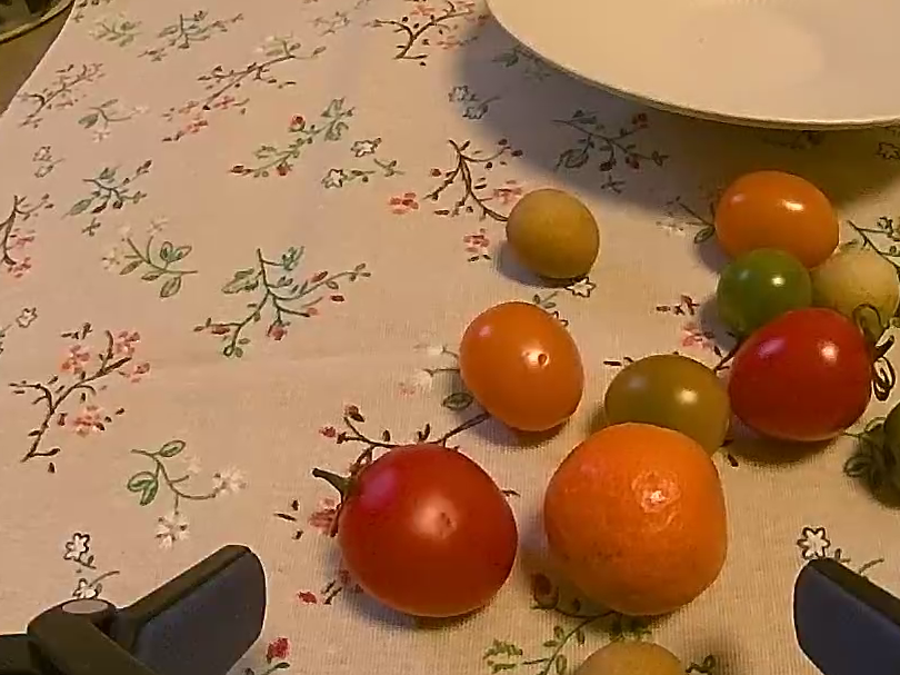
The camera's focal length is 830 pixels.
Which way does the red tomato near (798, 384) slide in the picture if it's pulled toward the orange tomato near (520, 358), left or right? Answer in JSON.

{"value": "left"}

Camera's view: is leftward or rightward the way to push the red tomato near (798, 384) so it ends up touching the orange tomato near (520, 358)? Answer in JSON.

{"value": "leftward"}

